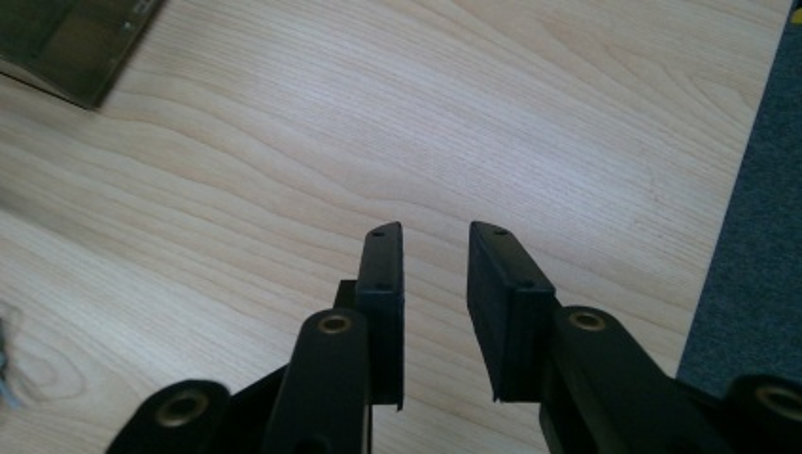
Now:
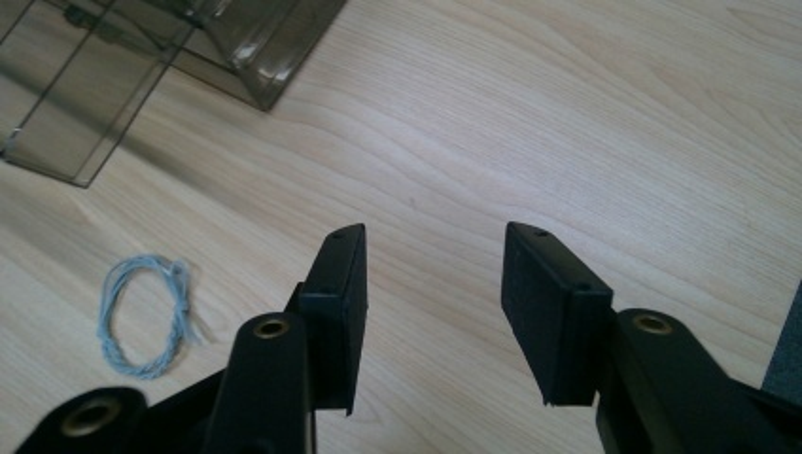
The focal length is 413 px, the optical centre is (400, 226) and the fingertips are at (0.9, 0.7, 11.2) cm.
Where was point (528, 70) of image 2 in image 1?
[404, 37]
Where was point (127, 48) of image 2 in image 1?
out of view
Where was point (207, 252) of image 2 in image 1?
[27, 289]
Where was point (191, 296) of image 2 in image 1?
[9, 346]
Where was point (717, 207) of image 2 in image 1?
[621, 181]
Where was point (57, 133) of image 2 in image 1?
out of view
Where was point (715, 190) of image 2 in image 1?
[619, 161]
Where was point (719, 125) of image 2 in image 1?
[620, 86]
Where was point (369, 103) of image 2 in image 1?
[219, 90]
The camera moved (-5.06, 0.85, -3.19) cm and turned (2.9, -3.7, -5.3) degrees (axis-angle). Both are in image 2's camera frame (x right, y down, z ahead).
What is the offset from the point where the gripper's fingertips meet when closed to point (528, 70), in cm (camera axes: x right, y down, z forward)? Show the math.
In image 1: (404, 37)
Lens distortion: small
Corrected for the turn = (404, 37) rotated by (-2.9, 3.7, 5.3) degrees = (447, 63)
Shift in x = 447 - 528 = -81 px
Pixels from centre = 447 - 400 = 47 px
Depth = (focal length * move right - pixels from centre * move ahead) / shift = (413 * (-5.06) - 47 * (-3.19)) / (-81) = (-2089.78 - (-149.93)) / (-81) = -1939.85 / (-81) = 23.9 cm
Right of the camera = (x - centre x) * depth / focal length = (528 - 400) * 23.9 / 413 = 7.4 cm
Down from the camera = (y - centre y) * depth / focal length = (70 - 226) * 23.9 / 413 = -9.0 cm
From the fingertips = (right, down, depth) - fingertips = (7.4, -9.0, 23.9) - (0.9, 0.7, 11.2) = (6.5, -9.7, 12.7) cm
Between the fingers? no
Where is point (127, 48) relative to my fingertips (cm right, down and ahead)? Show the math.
In image 1: out of view, so can't triangulate
Depth ~ 15.5 cm
Right of the camera ~ -10.4 cm
Down from the camera ~ -6.8 cm
From the fingertips = (right, down, depth) - fingertips = (-10.4, -6.8, 15.5) - (0.9, 0.7, 11.2) = (-11.3, -7.5, 4.3) cm
Between the fingers? no
